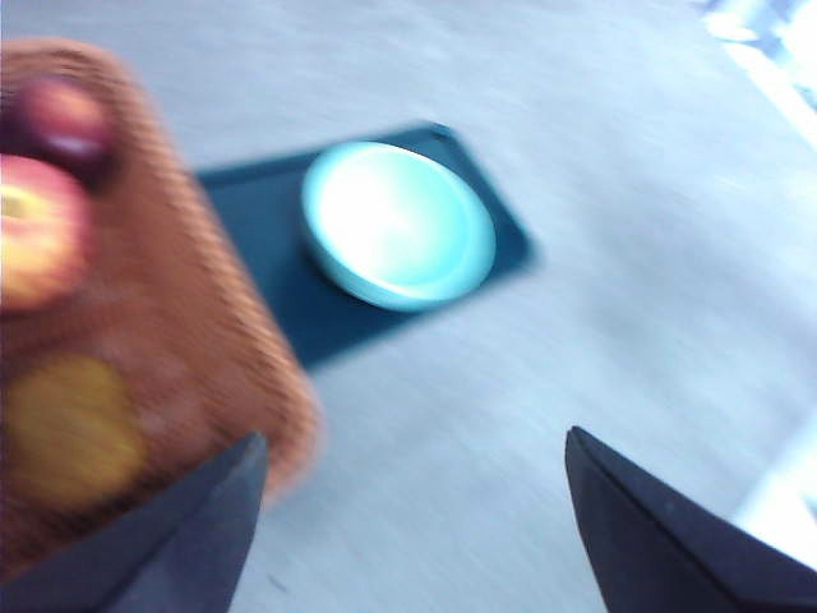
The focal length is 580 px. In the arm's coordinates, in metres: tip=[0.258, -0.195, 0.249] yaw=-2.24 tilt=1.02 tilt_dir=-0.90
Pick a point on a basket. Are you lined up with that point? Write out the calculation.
Basket: pixel (169, 309)
Going straight down, the gripper lands at: (269, 610)
Error right in the picture ≈ -0.082 m
Error up in the picture ≈ 0.146 m
Picture right, in the arm's axes = (cos(yaw), sin(yaw)) = (cos(-2.24), sin(-2.24)) = (-0.620, -0.784)
Picture up, in the arm's axes = (-sin(yaw), cos(yaw)) = (0.784, -0.620)
Move = error right × picture right + error up × picture up = -0.082 × (-0.620, -0.784) + 0.146 × (0.784, -0.620) = (0.165, -0.026) m
Goal = tip + move = (0.258, -0.195) + (0.165, -0.026) = (0.423, -0.221) m
Length of the move = √(0.165² + (-0.026)²) = 0.167 m
Lined up (within 0.02 m)? 0.167 ≥ 0.02, so no
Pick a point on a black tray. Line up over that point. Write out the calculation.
Black tray: pixel (257, 194)
Going straight down, the gripper lands at: (269, 610)
Error right in the picture ≈ -0.049 m
Error up in the picture ≈ 0.260 m
Picture right, in the arm's axes = (cos(yaw), sin(yaw)) = (cos(-2.24), sin(-2.24)) = (-0.620, -0.784)
Picture up, in the arm's axes = (-sin(yaw), cos(yaw)) = (0.784, -0.620)
Move = error right × picture right + error up × picture up = -0.049 × (-0.620, -0.784) + 0.260 × (0.784, -0.620) = (0.234, -0.123) m
Goal = tip + move = (0.258, -0.195) + (0.234, -0.123) = (0.492, -0.318) m
Length of the move = √(0.234² + (-0.123)²) = 0.264 m
Lined up before the move (within 0.02 m)? 0.264 ≥ 0.02, so no
